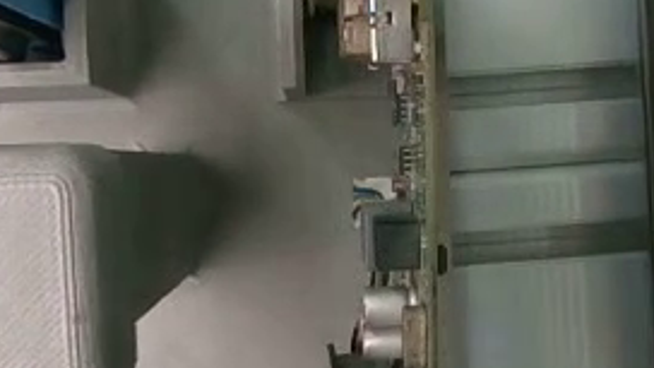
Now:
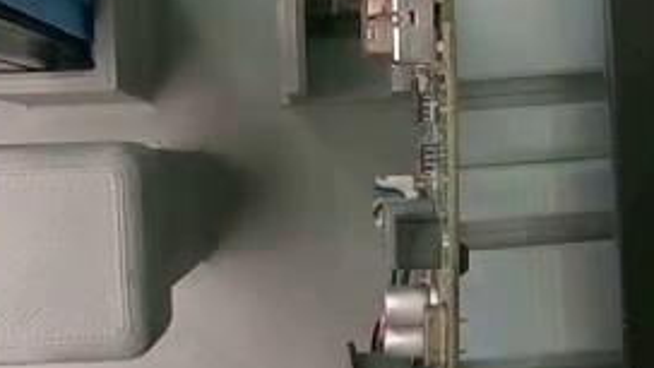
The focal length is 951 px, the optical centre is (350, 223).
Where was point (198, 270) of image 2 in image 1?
[185, 285]
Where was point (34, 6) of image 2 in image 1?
out of view
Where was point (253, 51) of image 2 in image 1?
[245, 42]
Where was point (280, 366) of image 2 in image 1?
out of view
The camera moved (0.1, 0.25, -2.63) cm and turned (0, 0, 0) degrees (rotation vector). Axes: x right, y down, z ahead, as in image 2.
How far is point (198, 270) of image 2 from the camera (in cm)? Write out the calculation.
Same point in image 1: (185, 285)
Lens distortion: small
With the camera's turn undone = (185, 285) rotated by (0, 0, 0) degrees = (185, 285)
Disparity in y = 285 - 270 = 15 px
Pixels from centre = 285 - 223 = 62 px
Depth = (focal length * move down - pixels from centre * move ahead) / disparity = (951 * 0.25 - 62 * (-2.63)) / 15 = (237.75 - (-163.06)) / 15 = 400.81 / 15 = 26.7 cm
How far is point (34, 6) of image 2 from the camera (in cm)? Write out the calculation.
Same point in image 1: out of view, so can't triangulate
Depth by eye: about 18.3 cm
